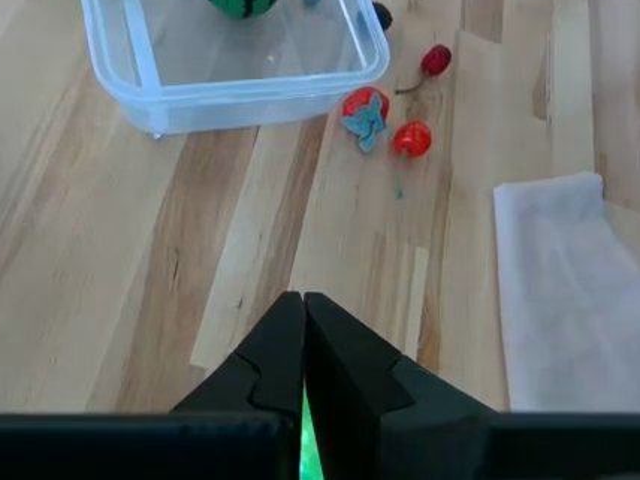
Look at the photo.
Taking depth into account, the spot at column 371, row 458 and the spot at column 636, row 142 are 46.4 cm apart.
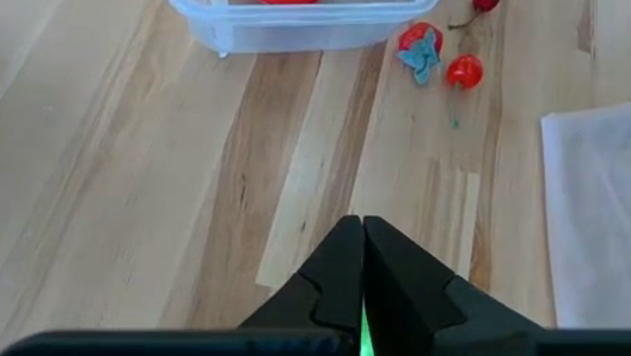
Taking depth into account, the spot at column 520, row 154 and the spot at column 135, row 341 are 34.0 cm apart.
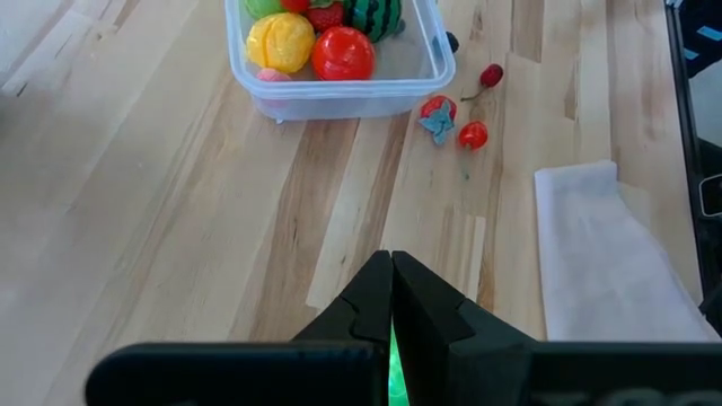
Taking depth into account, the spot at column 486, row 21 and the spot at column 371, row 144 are 22.4 cm apart.
